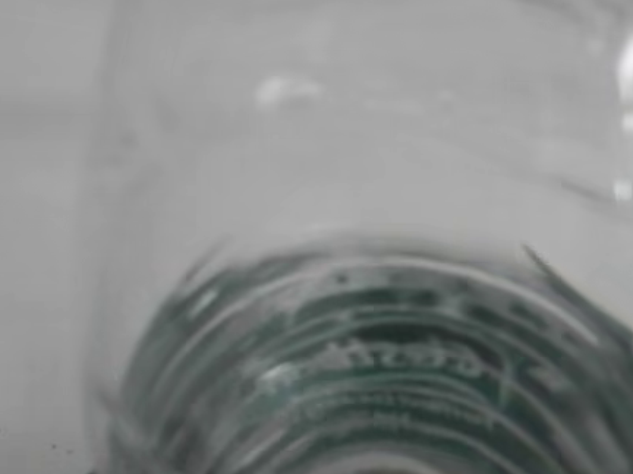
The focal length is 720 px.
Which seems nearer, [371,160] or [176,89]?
[371,160]

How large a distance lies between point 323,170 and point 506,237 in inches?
3.17

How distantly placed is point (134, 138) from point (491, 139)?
0.510 feet

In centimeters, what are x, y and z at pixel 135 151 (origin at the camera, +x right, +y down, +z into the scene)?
(-7.5, -3.6, 30.6)

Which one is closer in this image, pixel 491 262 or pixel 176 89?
pixel 491 262

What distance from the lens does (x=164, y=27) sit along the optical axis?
42.9 cm

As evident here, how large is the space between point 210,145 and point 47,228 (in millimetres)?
76

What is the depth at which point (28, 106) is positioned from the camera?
1.135 feet

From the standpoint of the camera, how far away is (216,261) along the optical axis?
0.239 metres

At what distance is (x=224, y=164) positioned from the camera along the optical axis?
295 millimetres

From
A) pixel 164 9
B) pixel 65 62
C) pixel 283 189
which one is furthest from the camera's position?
pixel 164 9

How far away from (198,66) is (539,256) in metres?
0.216

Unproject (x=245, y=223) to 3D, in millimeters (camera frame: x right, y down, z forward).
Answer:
(-25, -5, 259)

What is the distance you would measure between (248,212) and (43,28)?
24.9cm

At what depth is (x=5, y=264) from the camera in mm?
244

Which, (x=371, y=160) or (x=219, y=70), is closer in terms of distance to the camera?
(x=371, y=160)

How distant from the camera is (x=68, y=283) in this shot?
237 mm

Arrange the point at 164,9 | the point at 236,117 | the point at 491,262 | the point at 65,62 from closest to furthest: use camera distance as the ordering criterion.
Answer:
the point at 491,262 < the point at 236,117 < the point at 65,62 < the point at 164,9

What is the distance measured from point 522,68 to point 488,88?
0.034 m

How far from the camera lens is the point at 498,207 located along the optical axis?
268 mm

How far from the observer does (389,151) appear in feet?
1.000

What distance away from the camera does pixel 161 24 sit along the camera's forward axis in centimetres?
43.6

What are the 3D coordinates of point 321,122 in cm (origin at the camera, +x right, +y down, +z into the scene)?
(0.2, -5.2, 32.5)
